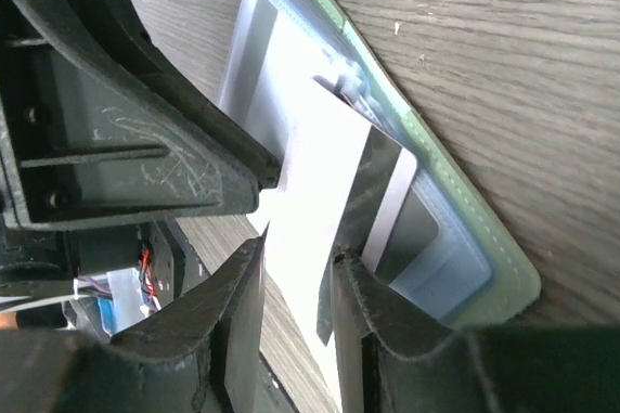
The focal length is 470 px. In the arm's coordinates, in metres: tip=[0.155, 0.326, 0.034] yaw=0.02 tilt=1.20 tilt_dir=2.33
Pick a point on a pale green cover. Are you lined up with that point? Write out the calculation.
Pale green cover: at (511, 292)
Spot straight below the gripper: (362, 245)
Error right in the image ≈ 0.060 m
Error up in the image ≈ 0.000 m
Image right, in the arm's axes = (cos(yaw), sin(yaw)) = (cos(0.02), sin(0.02)) = (1.000, 0.020)
Image up, in the arm's axes = (-sin(yaw), cos(yaw)) = (-0.020, 1.000)
Move = error right × image right + error up × image up = 0.060 × (1.000, 0.020) + 0.000 × (-0.020, 1.000) = (0.060, 0.001) m
Goal = tip + move = (0.155, 0.326) + (0.060, 0.001) = (0.215, 0.327) m
Length of the move = √(0.060² + 0.001²) = 0.060 m
Lined up (within 0.02 m)? 0.060 ≥ 0.02, so no
